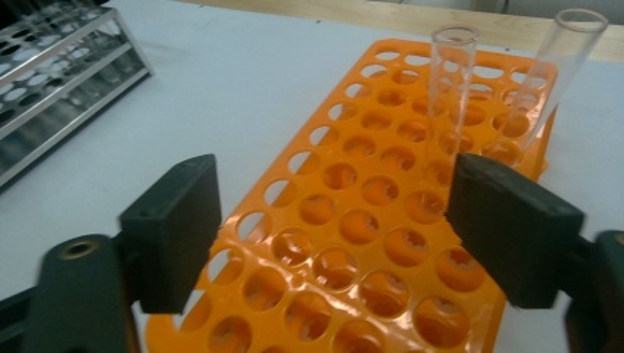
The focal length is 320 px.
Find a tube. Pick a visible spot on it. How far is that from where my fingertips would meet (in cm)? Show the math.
Where the fingertips would meet: at (336, 194), depth: about 11.2 cm
Tube: at (579, 25), depth: about 10.5 cm
Forward = object depth - fingertip depth = 10.5 - 11.2 = -0.7 cm
Right of the fingertips: about 8.0 cm
Down from the fingertips: about -5.6 cm
Total distance = sqrt(forward^2 + right^2 + down^2) = sqrt((-0.7)^2 + 8.0^2 + (-5.6)^2) = 9.8 cm
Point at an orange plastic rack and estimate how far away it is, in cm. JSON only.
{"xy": [349, 275], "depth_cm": 13.5}
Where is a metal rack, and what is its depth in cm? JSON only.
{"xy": [72, 59], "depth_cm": 29.3}
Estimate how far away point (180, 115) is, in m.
0.304
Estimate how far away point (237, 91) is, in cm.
31.3
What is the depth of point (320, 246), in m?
0.144
